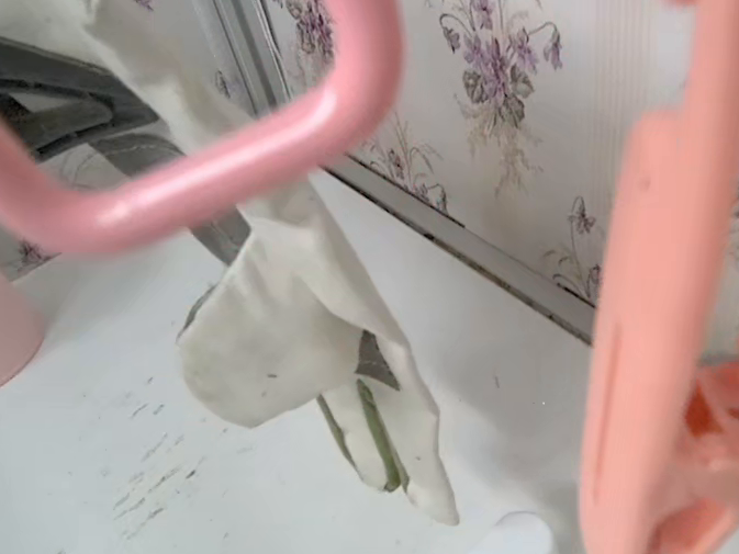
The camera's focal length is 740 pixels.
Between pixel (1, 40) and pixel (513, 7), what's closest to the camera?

pixel (1, 40)

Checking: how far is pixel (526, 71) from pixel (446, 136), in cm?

11.3

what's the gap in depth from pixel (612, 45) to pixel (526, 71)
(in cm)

7.0

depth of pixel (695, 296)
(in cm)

5.6

